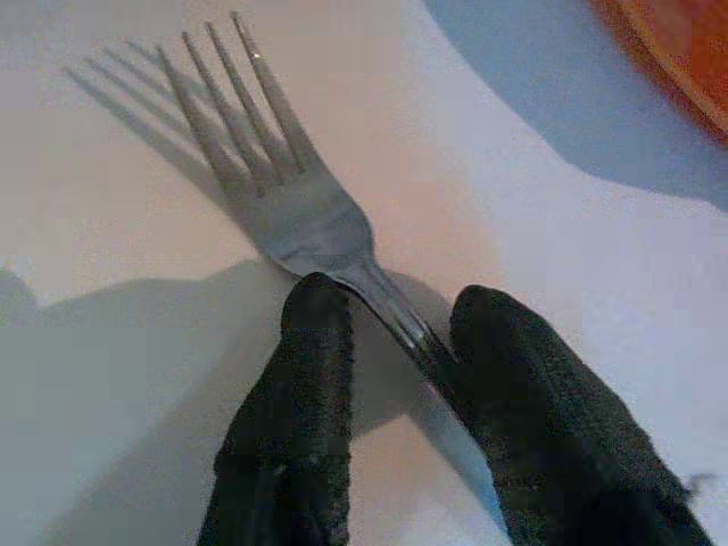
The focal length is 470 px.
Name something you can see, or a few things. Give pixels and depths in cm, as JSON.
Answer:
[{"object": "metal fork", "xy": [295, 204], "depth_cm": 11.3}]

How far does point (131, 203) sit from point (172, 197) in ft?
0.03

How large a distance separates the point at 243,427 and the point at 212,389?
0.04m

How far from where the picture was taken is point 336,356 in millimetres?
74

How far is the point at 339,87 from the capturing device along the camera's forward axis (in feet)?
0.43

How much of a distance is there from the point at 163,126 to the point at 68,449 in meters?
0.08

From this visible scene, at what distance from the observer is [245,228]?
0.11m

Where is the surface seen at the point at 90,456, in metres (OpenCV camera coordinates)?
(-0.058, 0.038, 0.095)

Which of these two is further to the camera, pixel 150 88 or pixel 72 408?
pixel 150 88

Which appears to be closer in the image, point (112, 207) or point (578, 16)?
point (112, 207)

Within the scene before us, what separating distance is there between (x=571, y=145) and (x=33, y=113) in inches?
5.83

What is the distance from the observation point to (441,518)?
3.70 inches

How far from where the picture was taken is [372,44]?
0.14m

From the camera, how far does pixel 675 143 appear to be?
0.14 metres

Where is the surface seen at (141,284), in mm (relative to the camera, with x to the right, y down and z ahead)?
(-53, 3, 107)

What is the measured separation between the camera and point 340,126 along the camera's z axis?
0.12 m

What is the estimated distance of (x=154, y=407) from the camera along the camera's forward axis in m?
0.10
